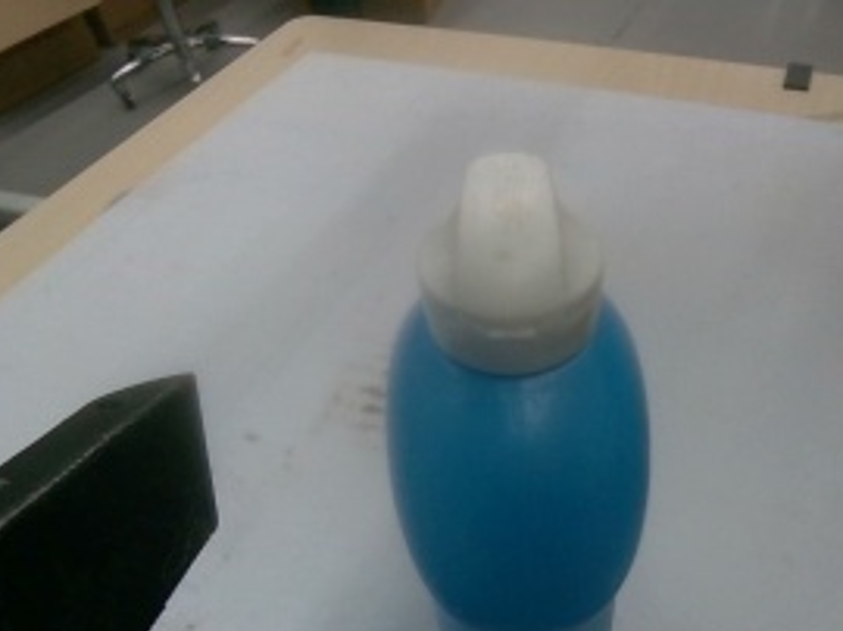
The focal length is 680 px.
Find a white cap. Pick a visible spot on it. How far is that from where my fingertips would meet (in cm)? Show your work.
Where the fingertips would meet: at (533, 420), depth ≈ 11.4 cm
White cap: at (513, 257), depth ≈ 11.1 cm
Forward = object depth − fingertip depth = 11.1 − 11.4 = -0.3 cm
Right of the fingertips ≈ -0.3 cm
Down from the fingertips ≈ -2.7 cm
Straight-line distance = √(forward² + right² + down²) = √((-0.3)² + (-0.3)² + (-2.7)²) = 2.7 cm
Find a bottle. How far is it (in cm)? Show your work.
Location: (516, 423)
Opposite edges: (388, 451), (647, 451)
Size in pixels = 647 − 388 = 259 px
True size ≈ 4.9 cm
Distance = focal length × true size / size in pixels = 680 × 4.9 / 259 = 12.9 cm
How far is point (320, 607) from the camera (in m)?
0.28
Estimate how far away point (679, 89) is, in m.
0.56
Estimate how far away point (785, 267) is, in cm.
39.4
